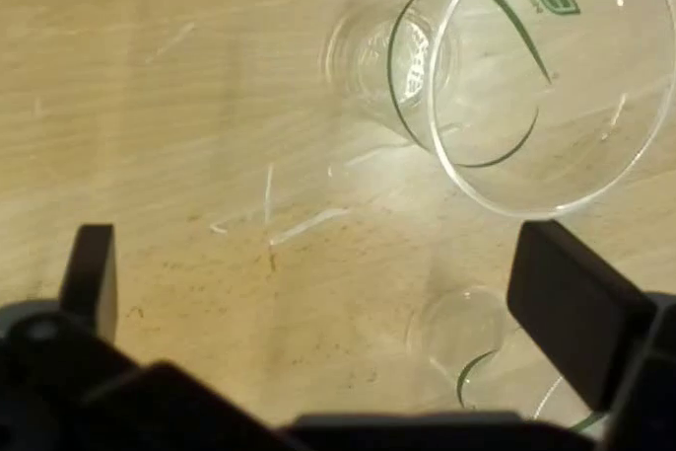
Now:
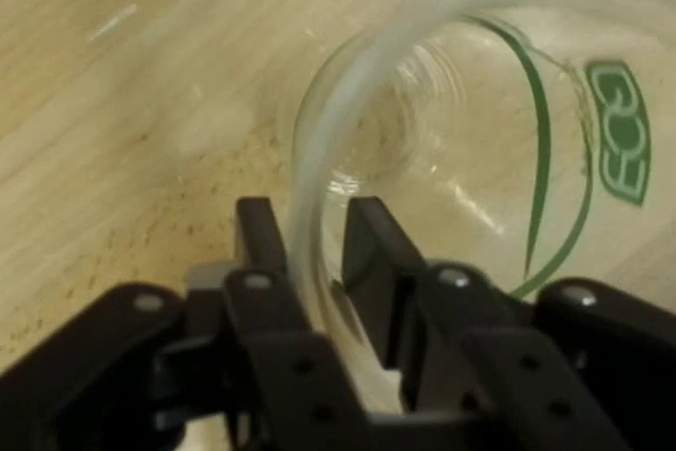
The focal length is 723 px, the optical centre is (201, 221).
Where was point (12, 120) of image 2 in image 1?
out of view
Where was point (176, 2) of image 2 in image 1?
out of view
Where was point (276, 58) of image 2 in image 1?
out of view
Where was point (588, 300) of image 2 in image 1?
on the gripper
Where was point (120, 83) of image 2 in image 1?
out of view
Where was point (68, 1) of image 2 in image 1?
out of view
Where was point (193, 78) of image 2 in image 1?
out of view
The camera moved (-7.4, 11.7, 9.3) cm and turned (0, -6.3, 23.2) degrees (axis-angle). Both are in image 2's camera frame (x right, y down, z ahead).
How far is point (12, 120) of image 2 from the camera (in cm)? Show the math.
Match in image 1: out of view, so can't triangulate
Estimated depth ≈ 20.7 cm
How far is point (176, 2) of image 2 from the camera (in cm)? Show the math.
Match in image 1: out of view, so can't triangulate
Estimated depth ≈ 21.0 cm
